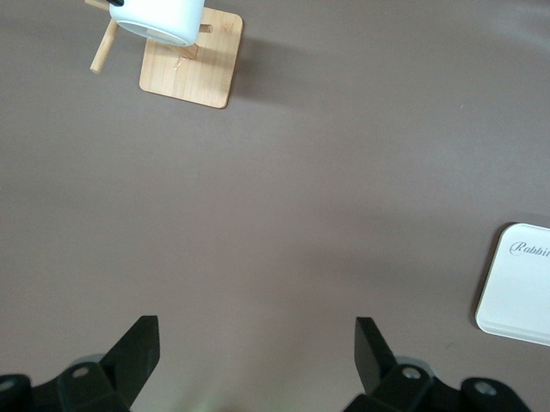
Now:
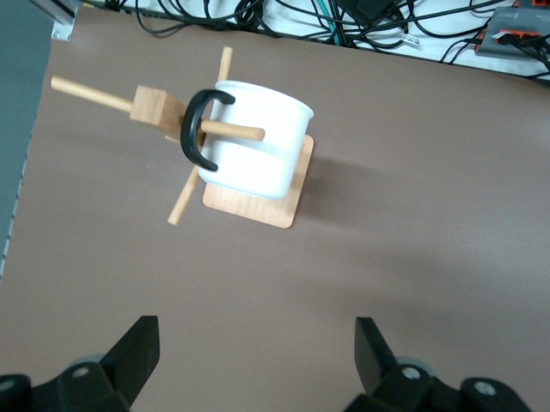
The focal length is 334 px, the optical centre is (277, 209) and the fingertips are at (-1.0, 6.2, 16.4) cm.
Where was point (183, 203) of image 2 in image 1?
[104, 54]
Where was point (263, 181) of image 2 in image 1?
[169, 14]
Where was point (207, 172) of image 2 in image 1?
[116, 8]
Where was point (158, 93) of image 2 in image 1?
out of view
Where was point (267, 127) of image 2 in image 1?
out of view
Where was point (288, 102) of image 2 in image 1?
out of view
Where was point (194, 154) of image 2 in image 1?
out of view
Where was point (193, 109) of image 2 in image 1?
out of view
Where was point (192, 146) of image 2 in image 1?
out of view
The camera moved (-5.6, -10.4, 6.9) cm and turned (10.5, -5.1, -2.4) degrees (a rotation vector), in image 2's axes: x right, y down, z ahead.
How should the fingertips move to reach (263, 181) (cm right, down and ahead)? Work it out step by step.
In image 1: (169, 14)
Lens distortion: small
Corrected for the turn = (169, 14) rotated by (-10.5, 5.1, 2.4) degrees = (215, 89)
Shift in y = 89 − 181 = -92 px
Pixels from centre = 89 − 209 = -120 px
Depth = (focal length × move down − pixels from centre × move ahead) / shift = (334 × (-10.4) − (-120) × 6.9) / (-92) = (-3473.6 − (-828)) / (-92) = -2645.6 / (-92) = 28.8 cm
Right of the camera = (x − centre x) × depth / focal length = (263 − 277) × 28.8 / 334 = -1.2 cm
Down from the camera = (y − centre y) × depth / focal length = (181 − 209) × 28.8 / 334 = -2.4 cm
Offset = (right, down, depth) − fingertips = (-1.2, -2.4, 28.8) − (-1.0, 6.2, 16.4) = (-0.2, -8.6, 12.4) cm
Between the fingers? no
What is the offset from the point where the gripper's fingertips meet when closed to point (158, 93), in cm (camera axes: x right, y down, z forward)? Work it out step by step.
In image 1: out of view, so can't triangulate
Depth ≈ 24.3 cm
Right of the camera = (x − centre x) × depth / focal length = (158 − 277) × 24.3 / 334 = -8.7 cm
Down from the camera = (y − centre y) × depth / focal length = (93 − 209) × 24.3 / 334 = -8.4 cm
Offset = (right, down, depth) − fingertips = (-8.7, -8.4, 24.3) − (-1.0, 6.2, 16.4) = (-7.7, -14.6, 7.9) cm
Between the fingers? no
